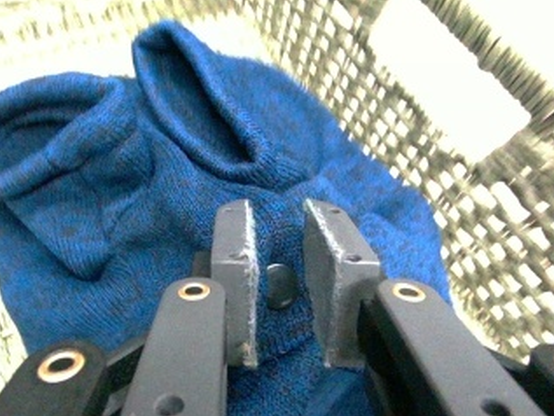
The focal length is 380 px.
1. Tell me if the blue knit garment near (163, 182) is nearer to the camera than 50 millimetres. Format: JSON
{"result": false}
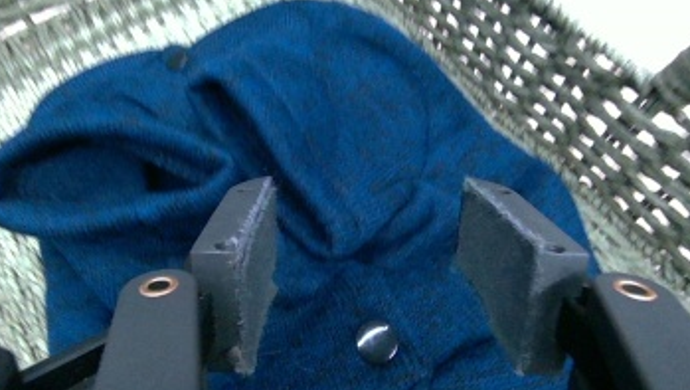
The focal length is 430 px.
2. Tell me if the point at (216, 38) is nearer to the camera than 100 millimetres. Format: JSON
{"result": false}
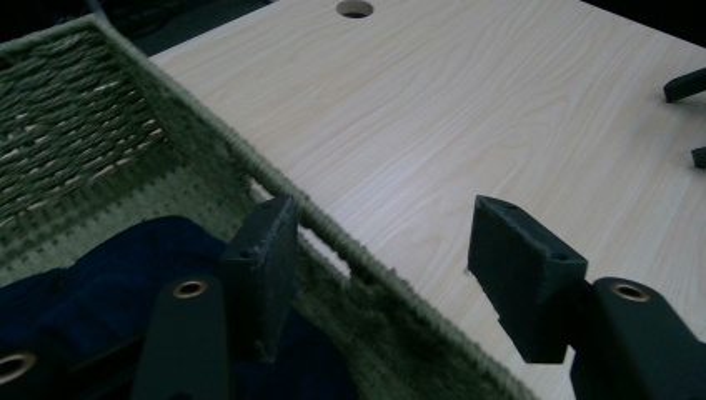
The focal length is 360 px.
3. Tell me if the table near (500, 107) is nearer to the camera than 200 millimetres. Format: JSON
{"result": false}
